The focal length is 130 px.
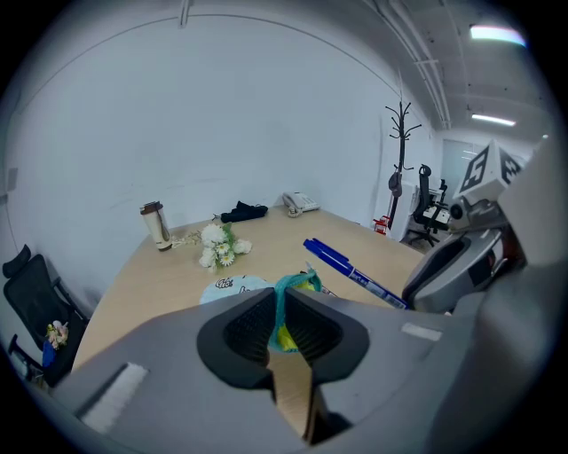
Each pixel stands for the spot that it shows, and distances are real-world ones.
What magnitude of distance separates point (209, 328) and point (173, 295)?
0.333 metres

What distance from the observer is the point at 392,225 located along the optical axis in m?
1.647

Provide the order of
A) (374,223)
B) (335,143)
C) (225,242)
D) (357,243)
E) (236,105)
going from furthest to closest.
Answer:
(374,223) → (335,143) → (236,105) → (357,243) → (225,242)

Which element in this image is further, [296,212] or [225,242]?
[296,212]

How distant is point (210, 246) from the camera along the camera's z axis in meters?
0.337

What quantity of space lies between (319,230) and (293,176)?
1.537 feet

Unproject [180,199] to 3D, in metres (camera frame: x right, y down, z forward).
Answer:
(-0.542, -0.135, 0.612)

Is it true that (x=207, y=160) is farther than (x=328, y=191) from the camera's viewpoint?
No

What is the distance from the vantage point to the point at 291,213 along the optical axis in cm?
68.9

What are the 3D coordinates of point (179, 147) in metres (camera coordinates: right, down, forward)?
(-0.516, -0.394, 0.523)

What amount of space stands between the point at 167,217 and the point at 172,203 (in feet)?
0.291

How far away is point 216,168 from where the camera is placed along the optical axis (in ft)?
2.109

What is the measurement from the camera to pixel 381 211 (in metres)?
1.545

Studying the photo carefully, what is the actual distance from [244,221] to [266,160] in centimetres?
38.3

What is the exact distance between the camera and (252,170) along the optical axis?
72.9 cm

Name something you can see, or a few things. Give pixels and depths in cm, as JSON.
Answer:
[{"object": "black cloth", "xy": [243, 213], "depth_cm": 70.4}, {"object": "blue pen", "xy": [355, 273], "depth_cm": 10.5}, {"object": "phone", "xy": [300, 203], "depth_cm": 73.3}]

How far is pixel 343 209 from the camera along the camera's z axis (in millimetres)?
1177

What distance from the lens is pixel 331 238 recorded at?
1.538 feet
